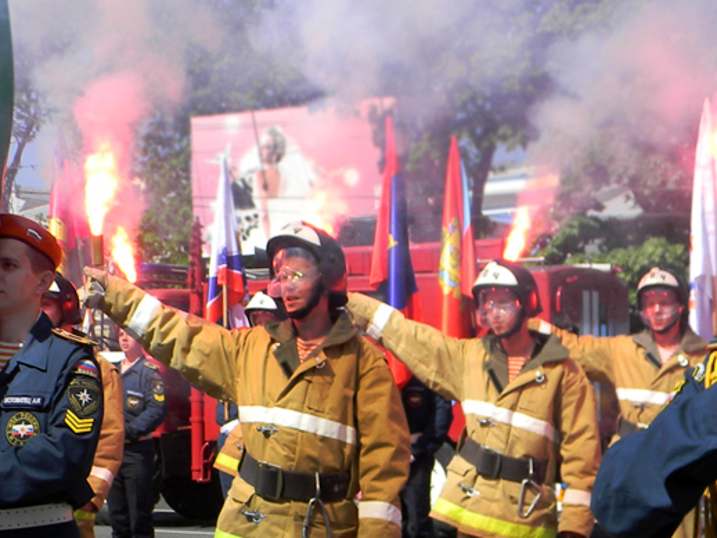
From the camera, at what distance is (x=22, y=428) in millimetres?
4441

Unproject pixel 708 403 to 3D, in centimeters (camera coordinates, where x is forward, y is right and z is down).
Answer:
(255, 56, 22)

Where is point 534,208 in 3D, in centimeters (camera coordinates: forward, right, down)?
(2825, 311, -106)

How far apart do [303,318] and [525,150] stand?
2288cm

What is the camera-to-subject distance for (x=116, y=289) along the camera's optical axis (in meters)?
5.77

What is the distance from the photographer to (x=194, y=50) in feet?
87.9

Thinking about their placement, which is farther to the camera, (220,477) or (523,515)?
(220,477)

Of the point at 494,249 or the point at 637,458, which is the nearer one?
the point at 637,458

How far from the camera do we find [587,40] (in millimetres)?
24035

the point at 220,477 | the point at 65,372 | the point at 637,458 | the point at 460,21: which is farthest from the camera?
the point at 460,21

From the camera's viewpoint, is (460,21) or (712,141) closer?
(712,141)

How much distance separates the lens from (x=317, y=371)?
5959 millimetres

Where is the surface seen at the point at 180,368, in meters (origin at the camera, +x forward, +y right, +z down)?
(6.01, -0.69, 0.38)

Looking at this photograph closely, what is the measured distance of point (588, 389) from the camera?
743cm

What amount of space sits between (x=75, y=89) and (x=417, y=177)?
1317cm

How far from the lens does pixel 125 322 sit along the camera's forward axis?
584 centimetres

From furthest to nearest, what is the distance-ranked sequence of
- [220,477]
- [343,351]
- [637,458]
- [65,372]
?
[220,477] → [343,351] → [65,372] → [637,458]

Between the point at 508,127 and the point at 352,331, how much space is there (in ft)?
72.5

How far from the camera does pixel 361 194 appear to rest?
94.1 feet

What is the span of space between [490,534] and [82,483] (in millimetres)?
2998

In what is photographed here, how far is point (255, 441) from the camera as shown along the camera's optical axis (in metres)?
5.97

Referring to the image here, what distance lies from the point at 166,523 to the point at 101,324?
3.08 metres

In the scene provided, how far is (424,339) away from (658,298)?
2.27 metres
